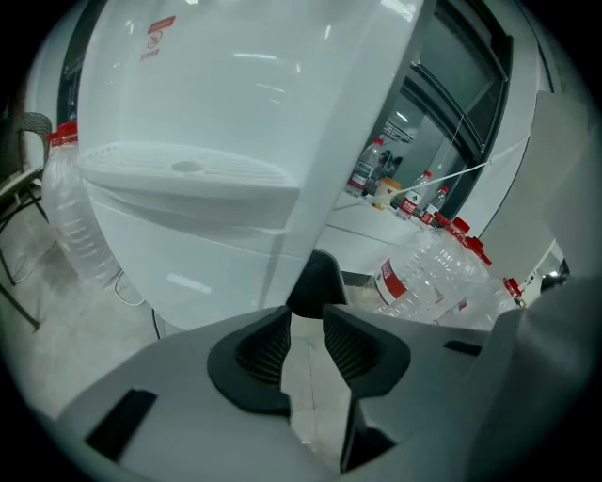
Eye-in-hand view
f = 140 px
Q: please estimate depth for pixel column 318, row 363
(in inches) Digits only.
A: 14.9
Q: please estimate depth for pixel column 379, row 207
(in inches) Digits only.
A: 19.1
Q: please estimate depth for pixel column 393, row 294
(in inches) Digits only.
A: 17.3
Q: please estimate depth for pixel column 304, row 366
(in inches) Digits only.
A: 14.2
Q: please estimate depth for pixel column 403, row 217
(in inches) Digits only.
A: 20.3
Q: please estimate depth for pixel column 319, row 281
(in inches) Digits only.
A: 18.6
